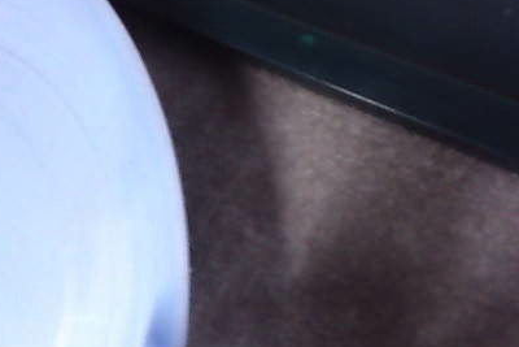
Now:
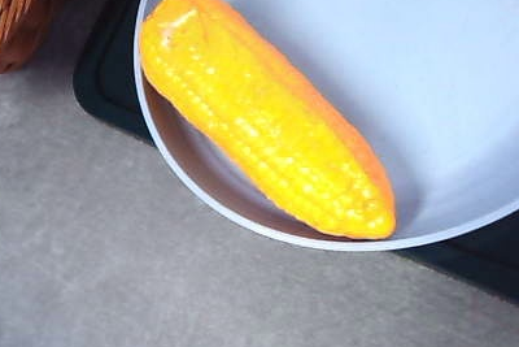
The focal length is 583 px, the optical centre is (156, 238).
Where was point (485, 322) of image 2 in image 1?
out of view
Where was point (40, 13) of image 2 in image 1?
out of view
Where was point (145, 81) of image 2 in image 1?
out of view
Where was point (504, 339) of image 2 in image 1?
out of view
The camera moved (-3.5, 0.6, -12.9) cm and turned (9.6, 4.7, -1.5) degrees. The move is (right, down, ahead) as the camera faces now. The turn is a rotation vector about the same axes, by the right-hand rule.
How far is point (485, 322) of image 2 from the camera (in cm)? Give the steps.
In image 1: out of view, so can't triangulate
Depth: about 22.9 cm
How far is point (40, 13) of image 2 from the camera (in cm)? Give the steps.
In image 1: out of view, so can't triangulate
Depth: about 29.4 cm
